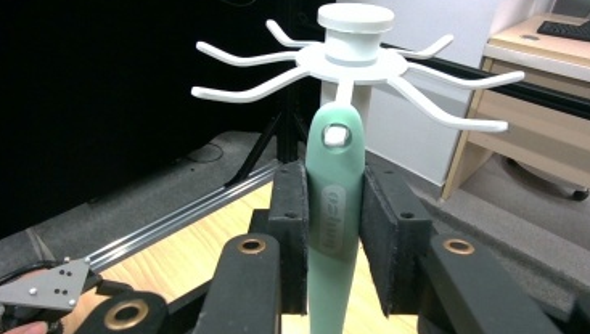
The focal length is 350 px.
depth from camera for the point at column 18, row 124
1.13m
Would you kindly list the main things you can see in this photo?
I can see a green handle, a white rack with hooks, dark gripper jaws, a light wood surface, a metal rail, a desk and part of a keyboard.
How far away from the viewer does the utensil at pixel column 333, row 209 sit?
0.10m
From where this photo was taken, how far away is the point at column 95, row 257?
1.30m
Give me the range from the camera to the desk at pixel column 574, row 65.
1.04m
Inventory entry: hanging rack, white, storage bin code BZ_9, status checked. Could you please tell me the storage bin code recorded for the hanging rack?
The storage bin code recorded is BZ_9.
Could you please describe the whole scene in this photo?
A dark gripper holds a light green handle with a hole near its top, in front of a white stand with curved hooks. Below is a light wood surface with a metal rail along its edge. Behind are a black backdrop on the left, a grey floor, and a wooden desk with a keyboard on the right.
